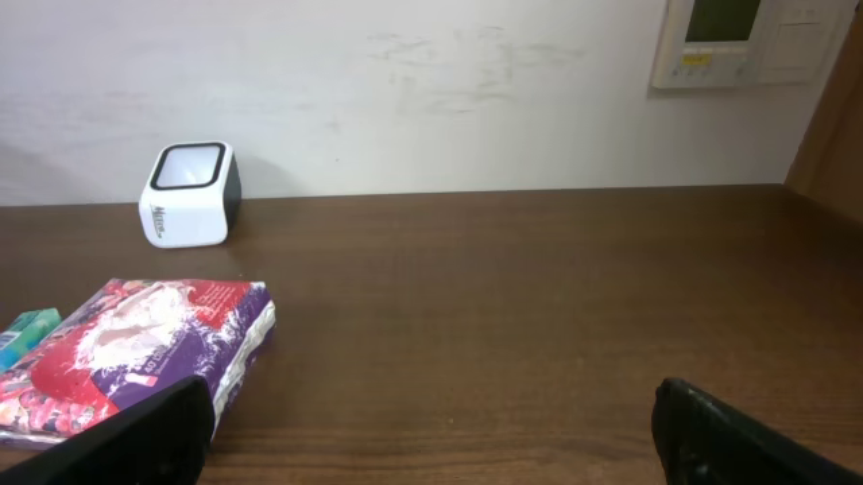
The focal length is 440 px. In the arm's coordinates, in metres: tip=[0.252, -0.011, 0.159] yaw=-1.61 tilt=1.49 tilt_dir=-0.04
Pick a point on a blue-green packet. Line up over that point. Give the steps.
Blue-green packet: pixel (37, 322)
Where the gripper would land: below the image
Offset right in the image ≈ -0.278 m
Offset up in the image ≈ 0.170 m
Image right, in the arm's axes = (cos(yaw), sin(yaw)) = (cos(-1.61), sin(-1.61)) = (-0.039, -0.999)
Image up, in the arm's axes = (-sin(yaw), cos(yaw)) = (0.999, -0.039)
Move = offset right · image right + offset up · image up = -0.278 · (-0.039, -0.999) + 0.170 · (0.999, -0.039) = (0.181, 0.271) m
Goal = tip + move = (0.252, -0.011) + (0.181, 0.271) = (0.433, 0.260) m
Distance to move = √(0.181² + 0.271²) = 0.326 m
Lined up before moving (within 0.02 m)? 0.326 ≥ 0.02, so no
